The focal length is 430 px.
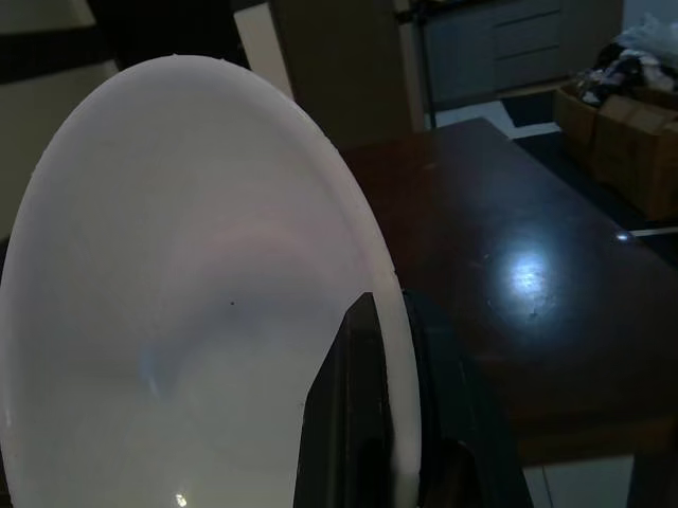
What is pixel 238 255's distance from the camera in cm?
13.4

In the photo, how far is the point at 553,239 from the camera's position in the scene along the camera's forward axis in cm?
39.1

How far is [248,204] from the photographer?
0.125m

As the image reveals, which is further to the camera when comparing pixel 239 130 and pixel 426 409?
pixel 239 130

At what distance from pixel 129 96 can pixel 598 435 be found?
27.0 cm

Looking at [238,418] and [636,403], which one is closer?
[238,418]

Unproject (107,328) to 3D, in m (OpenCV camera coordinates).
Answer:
(-0.080, 0.027, 0.147)

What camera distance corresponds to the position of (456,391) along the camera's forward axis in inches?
2.70

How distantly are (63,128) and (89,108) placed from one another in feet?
0.048

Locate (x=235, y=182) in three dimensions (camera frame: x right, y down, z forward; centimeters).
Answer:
(-3.0, -1.9, 12.3)

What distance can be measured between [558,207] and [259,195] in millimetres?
402

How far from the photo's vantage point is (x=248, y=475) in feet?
0.427

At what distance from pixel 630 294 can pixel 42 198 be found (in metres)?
0.351

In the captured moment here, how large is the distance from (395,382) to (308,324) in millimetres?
54

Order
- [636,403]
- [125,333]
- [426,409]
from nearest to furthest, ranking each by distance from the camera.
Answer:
1. [426,409]
2. [125,333]
3. [636,403]

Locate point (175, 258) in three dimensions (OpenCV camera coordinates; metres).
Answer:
(-0.055, 0.003, 0.144)

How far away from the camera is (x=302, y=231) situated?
116mm

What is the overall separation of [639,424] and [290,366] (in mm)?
214

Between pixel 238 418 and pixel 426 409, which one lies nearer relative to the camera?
pixel 426 409

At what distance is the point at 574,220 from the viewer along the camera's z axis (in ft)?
1.350

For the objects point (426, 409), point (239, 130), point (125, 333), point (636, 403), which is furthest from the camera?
point (636, 403)

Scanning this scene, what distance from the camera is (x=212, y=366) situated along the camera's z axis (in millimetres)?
140

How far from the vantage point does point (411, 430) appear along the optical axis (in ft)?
0.220
